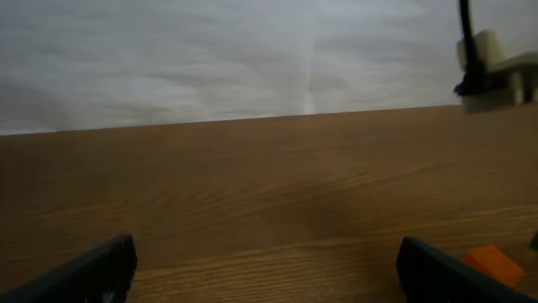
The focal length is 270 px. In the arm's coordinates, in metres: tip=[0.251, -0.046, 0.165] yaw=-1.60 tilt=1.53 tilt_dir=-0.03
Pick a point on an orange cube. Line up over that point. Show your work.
Orange cube: pixel (490, 261)
Going straight down, the gripper lands: below the image
Offset right in the image ≈ 0.186 m
Offset up in the image ≈ 0.087 m
Image right, in the arm's axes = (cos(yaw), sin(yaw)) = (cos(-1.60), sin(-1.60)) = (-0.029, -1.000)
Image up, in the arm's axes = (-sin(yaw), cos(yaw)) = (1.000, -0.029)
Move = offset right · image right + offset up · image up = 0.186 · (-0.029, -1.000) + 0.087 · (1.000, -0.029) = (0.082, -0.189) m
New position = tip + move = (0.251, -0.046) + (0.082, -0.189) = (0.333, -0.235) m
Distance to move = √(0.082² + (-0.189)²) = 0.206 m
Lined up before moving (within 0.02 m)? 0.206 ≥ 0.02, so no
